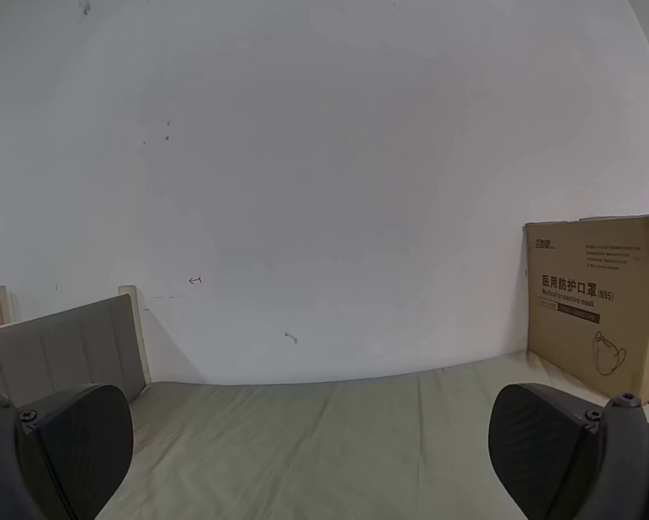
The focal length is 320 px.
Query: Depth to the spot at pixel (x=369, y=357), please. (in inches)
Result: Roughly 44.8 in from the viewpoint.
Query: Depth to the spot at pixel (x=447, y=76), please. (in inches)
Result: Roughly 41.7 in from the viewpoint.
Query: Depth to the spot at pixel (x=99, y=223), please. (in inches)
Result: Roughly 43.3 in from the viewpoint.
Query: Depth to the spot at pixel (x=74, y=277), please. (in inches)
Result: Roughly 43.9 in from the viewpoint.
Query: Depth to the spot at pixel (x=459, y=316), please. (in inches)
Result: Roughly 44.5 in from the viewpoint.
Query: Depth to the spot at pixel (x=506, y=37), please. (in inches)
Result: Roughly 40.8 in from the viewpoint.
